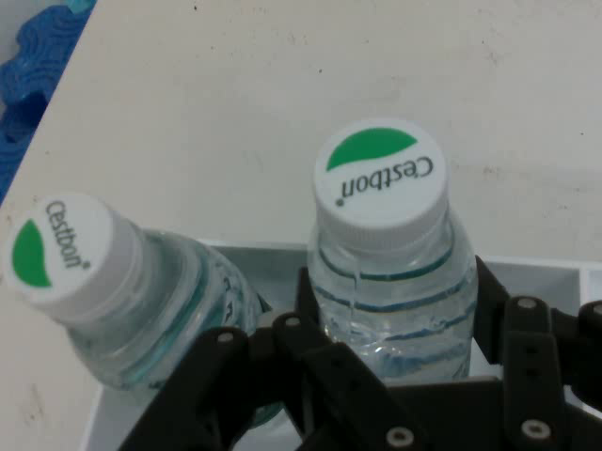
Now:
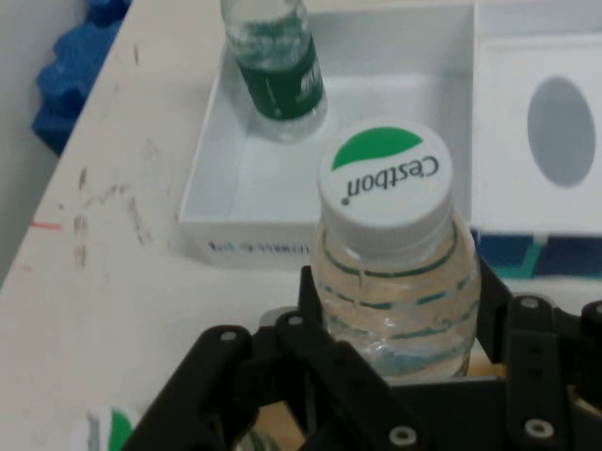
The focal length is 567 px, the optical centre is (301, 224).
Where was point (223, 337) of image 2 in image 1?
on the gripper
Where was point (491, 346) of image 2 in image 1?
on the gripper
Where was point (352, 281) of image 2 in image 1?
moved
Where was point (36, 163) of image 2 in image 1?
out of view
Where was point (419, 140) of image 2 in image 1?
moved
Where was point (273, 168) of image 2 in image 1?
out of view
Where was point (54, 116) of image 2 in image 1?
out of view
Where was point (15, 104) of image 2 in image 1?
out of view
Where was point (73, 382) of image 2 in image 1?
out of view
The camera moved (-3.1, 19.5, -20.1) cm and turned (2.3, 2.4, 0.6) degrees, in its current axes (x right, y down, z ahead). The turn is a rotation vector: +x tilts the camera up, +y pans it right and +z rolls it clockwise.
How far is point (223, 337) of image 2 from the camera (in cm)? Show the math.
In image 1: it moves with the camera, so can't triangulate
Estimated depth ≈ 13.9 cm
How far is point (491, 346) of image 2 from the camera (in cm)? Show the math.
In image 1: it moves with the camera, so can't triangulate
Estimated depth ≈ 16.2 cm
